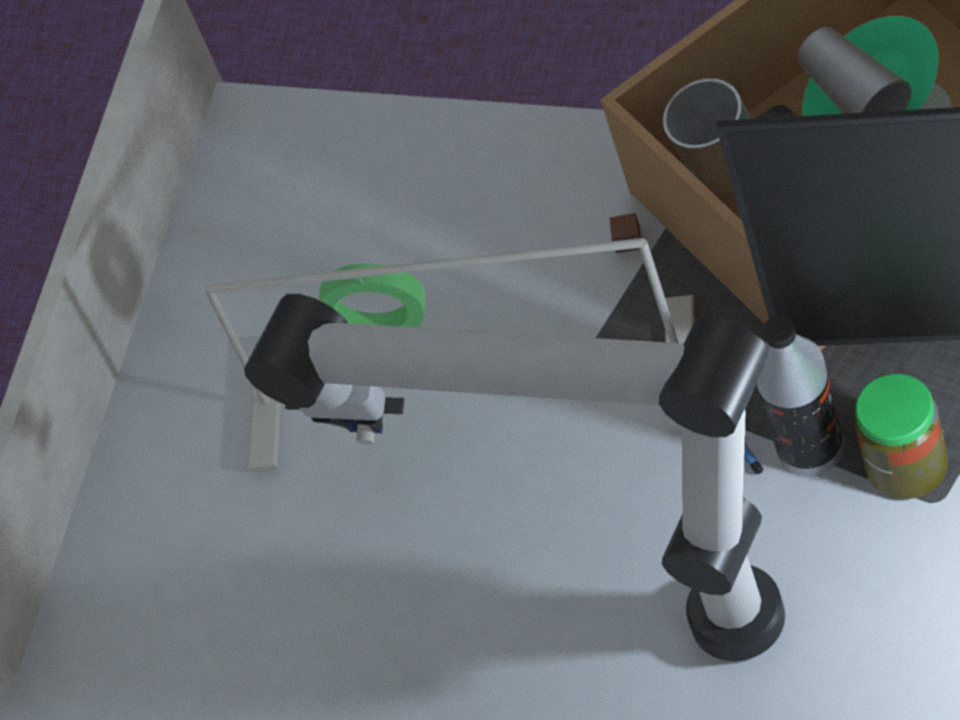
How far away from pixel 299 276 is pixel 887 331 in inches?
23.23

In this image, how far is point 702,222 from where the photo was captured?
3.692 meters

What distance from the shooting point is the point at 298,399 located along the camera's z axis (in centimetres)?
329.1

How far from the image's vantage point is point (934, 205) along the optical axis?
3375 millimetres

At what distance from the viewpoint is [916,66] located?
374.0cm

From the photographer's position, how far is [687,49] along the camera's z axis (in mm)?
3744

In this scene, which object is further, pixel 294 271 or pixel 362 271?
pixel 294 271

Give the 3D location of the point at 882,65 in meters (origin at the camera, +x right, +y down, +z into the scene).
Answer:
(0.413, -0.302, 3.687)

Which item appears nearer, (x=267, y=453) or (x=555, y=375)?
(x=555, y=375)

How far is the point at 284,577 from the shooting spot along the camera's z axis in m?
3.701

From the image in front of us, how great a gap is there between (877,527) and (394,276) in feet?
1.791

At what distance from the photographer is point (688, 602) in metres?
3.544

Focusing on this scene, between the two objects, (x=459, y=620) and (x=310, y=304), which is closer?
(x=310, y=304)

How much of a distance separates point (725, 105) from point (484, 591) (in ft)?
1.897

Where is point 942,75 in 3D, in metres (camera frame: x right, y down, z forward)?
(0.496, -0.305, 3.856)

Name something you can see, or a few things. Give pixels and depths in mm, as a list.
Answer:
- jar (900,436): 3494 mm
- cup (852,75): 3674 mm

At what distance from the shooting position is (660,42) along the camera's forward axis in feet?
15.588

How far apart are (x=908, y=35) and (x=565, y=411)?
534 mm
